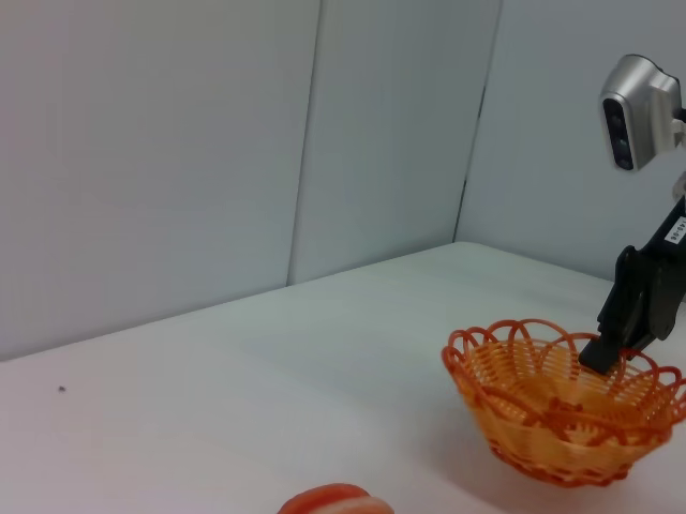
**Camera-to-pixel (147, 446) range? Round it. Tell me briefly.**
Roughly 37 centimeters from the viewpoint.

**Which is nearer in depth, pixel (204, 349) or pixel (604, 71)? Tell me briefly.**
That would be pixel (204, 349).

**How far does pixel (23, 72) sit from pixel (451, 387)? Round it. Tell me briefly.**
They're about 36 centimeters apart.

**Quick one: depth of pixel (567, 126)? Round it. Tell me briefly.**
86 centimeters or so.

